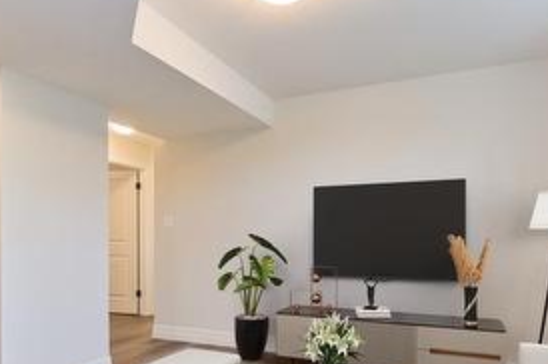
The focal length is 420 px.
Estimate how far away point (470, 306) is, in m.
3.627
